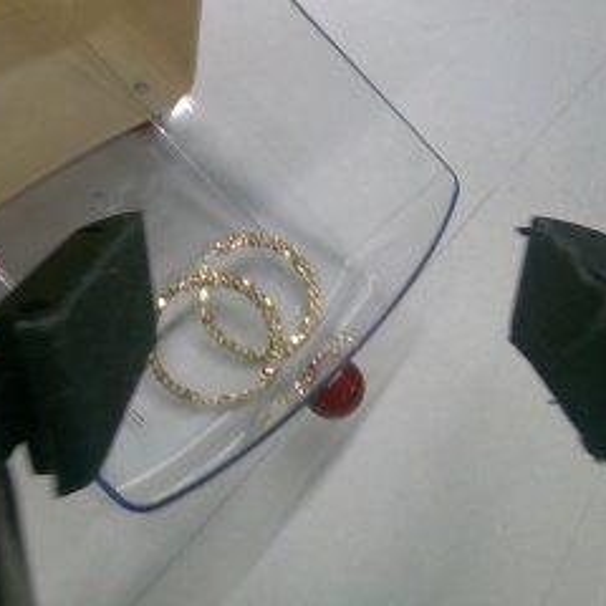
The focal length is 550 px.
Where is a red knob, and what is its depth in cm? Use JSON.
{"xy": [339, 390], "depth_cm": 14.6}
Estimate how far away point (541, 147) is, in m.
0.270
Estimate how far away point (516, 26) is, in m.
0.320
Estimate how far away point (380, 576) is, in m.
0.157
